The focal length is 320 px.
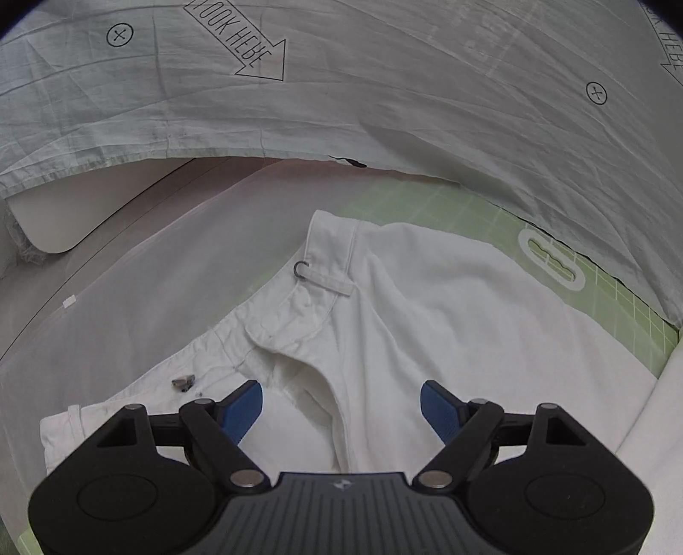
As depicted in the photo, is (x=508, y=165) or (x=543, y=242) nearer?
(x=543, y=242)

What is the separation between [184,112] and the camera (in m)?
0.265

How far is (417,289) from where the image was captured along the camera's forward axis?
205 millimetres

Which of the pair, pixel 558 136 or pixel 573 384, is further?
pixel 558 136

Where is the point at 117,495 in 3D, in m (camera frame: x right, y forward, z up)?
(-0.046, 0.045, -0.038)

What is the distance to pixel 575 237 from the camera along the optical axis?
284 mm

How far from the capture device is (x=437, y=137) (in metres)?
0.322

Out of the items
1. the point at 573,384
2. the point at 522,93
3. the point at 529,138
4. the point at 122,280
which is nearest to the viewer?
the point at 573,384

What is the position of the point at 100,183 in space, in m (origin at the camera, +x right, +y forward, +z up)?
(-0.272, 0.267, 0.141)

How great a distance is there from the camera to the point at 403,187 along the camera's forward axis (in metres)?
0.297

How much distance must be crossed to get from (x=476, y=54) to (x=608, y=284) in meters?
0.284

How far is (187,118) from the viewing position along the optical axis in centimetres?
26.9

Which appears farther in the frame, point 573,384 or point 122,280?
point 122,280

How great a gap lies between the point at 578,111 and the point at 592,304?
0.222m

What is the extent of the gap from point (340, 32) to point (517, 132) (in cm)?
22.8

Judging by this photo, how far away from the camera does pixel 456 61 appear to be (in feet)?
0.839

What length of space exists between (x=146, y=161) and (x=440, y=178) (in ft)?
1.135

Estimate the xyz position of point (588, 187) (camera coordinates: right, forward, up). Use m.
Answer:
(0.306, 0.289, 0.149)

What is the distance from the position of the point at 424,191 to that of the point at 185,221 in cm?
23.0

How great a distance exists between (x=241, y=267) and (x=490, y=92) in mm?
324

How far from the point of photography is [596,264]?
265 millimetres

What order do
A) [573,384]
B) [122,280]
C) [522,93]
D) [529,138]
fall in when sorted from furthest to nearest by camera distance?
[529,138]
[522,93]
[122,280]
[573,384]

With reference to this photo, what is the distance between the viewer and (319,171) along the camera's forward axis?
0.302 metres
